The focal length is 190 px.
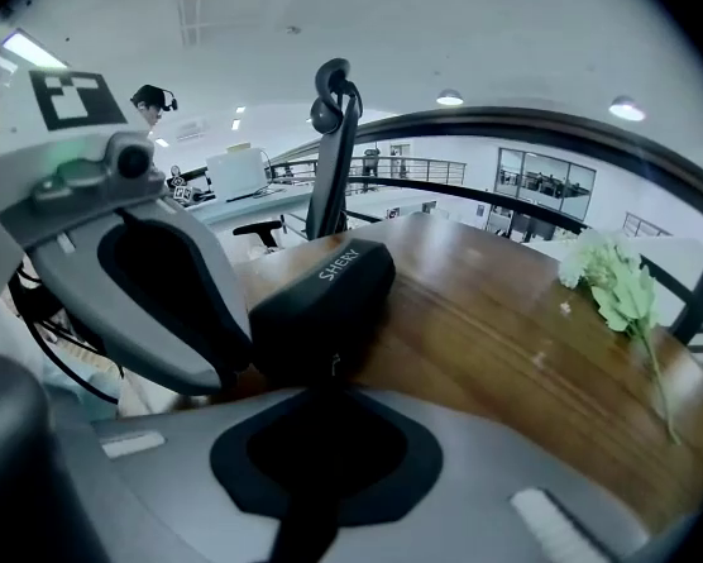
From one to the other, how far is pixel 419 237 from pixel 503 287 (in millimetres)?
164

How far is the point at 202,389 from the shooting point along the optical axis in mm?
57

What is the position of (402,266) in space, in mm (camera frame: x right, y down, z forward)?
(65, -19, 240)

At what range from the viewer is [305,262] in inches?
10.43

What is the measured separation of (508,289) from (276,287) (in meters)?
0.27

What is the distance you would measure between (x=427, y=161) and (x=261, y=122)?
14.371 feet

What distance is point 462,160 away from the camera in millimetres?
4799

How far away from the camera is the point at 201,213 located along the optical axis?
2.482 feet

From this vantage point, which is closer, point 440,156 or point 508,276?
point 508,276

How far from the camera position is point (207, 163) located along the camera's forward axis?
72.4 centimetres

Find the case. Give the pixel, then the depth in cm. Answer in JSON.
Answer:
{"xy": [325, 301], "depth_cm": 11.3}

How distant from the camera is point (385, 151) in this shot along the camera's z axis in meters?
4.27

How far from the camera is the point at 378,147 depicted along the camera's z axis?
4.21 m

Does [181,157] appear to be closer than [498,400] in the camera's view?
No

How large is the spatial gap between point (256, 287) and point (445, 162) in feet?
20.73

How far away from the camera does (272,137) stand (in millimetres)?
3853

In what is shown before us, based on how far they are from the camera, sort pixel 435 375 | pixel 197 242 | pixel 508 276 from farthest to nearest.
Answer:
pixel 508 276 > pixel 435 375 > pixel 197 242

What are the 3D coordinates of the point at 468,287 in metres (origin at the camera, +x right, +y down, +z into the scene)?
(0.130, 0.006, 0.195)
